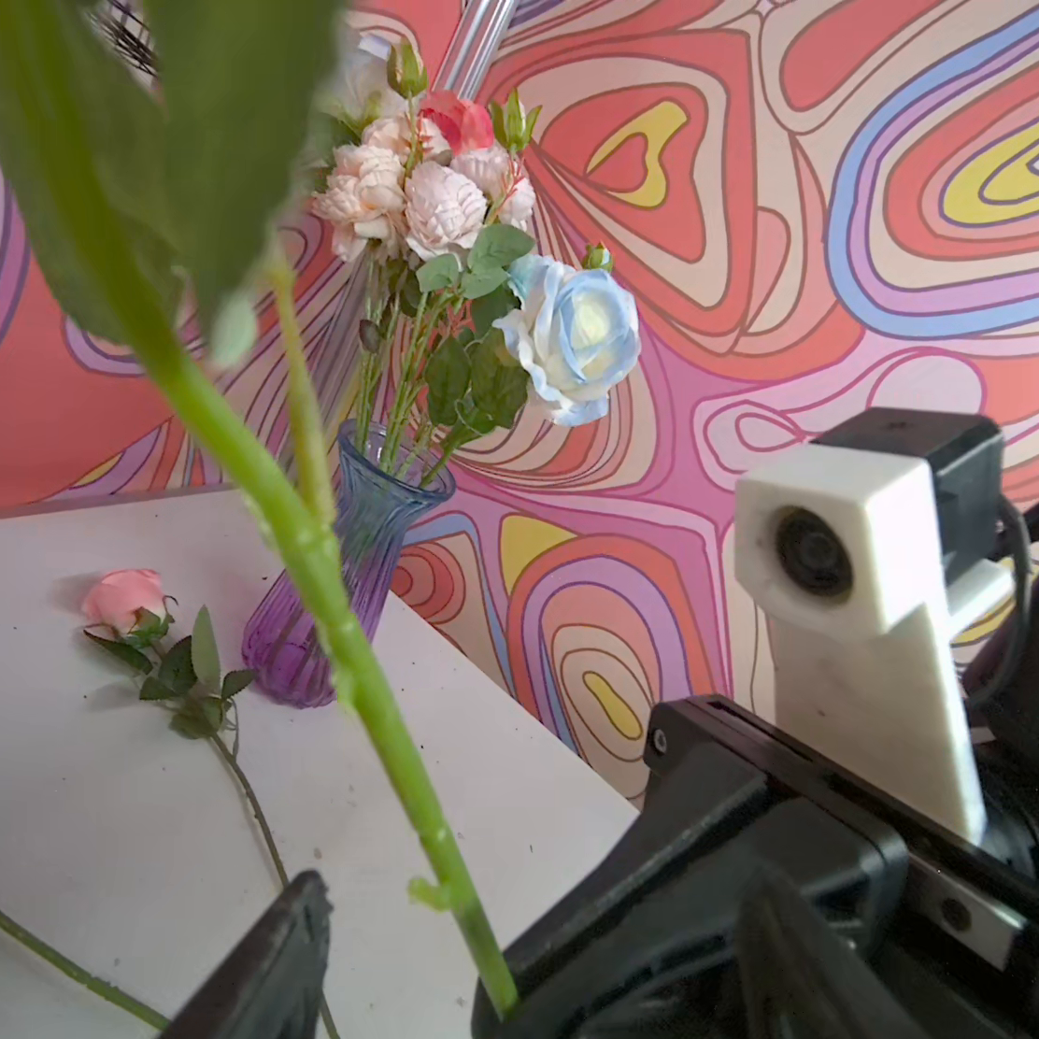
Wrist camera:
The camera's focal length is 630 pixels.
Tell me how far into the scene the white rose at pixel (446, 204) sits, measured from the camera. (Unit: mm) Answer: 428
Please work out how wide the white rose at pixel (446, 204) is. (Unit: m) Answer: 0.055
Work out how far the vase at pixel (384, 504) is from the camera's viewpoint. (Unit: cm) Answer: 47.4
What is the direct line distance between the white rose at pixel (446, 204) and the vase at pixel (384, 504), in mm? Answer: 201
